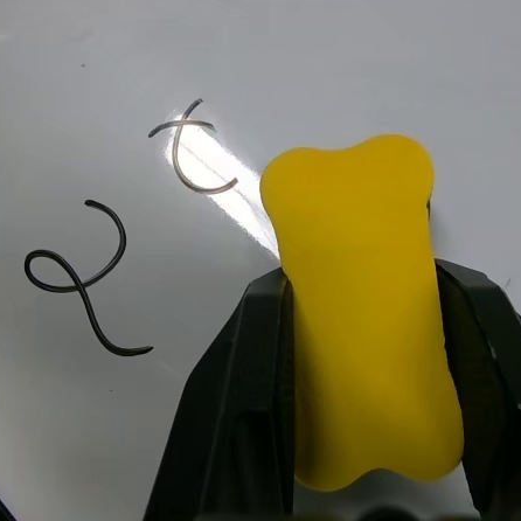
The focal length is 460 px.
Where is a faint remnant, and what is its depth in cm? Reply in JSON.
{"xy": [176, 155], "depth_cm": 12.7}
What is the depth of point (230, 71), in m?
0.132
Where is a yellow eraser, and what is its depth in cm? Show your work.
Location: (365, 311)
Edges: (343, 148), (379, 468)
Size in the image = √((379 - 343)² + (468 - 148)²) = 322 px
Real size ≈ 6.1 cm
Distance = focal length × real size / size in the image = 460 × 6.1 / 322 = 8.7 cm
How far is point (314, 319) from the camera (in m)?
0.083
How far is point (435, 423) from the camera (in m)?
0.077
